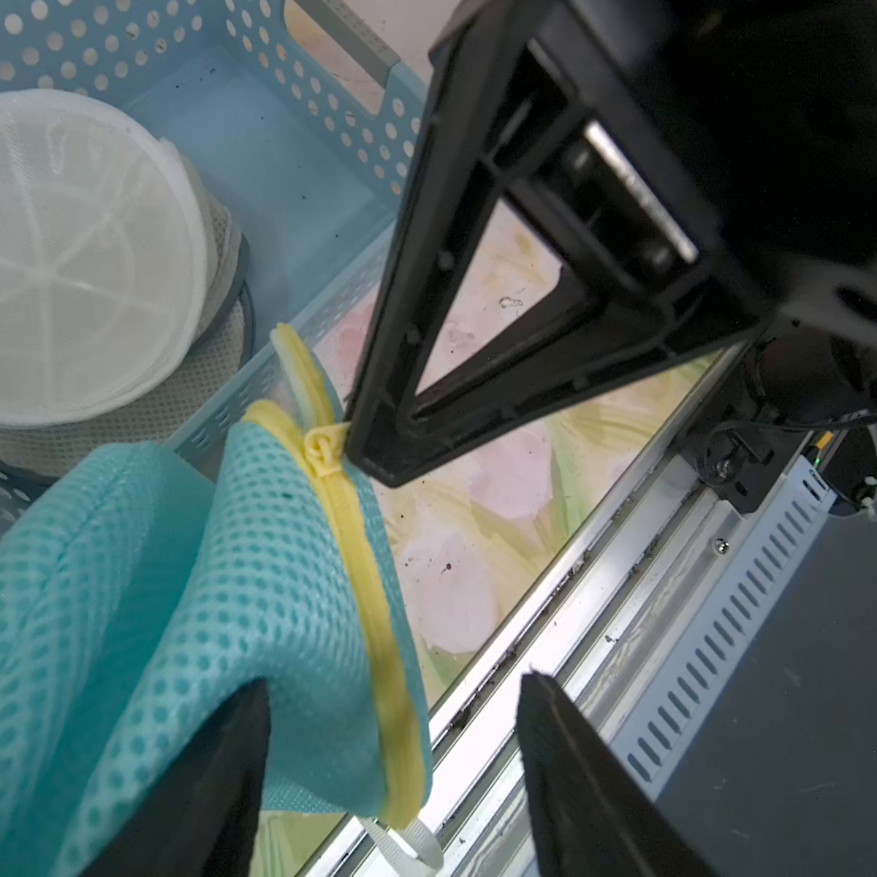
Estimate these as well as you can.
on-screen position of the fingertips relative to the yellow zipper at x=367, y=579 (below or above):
below
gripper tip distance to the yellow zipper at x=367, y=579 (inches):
0.9
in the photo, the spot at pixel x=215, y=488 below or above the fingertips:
above
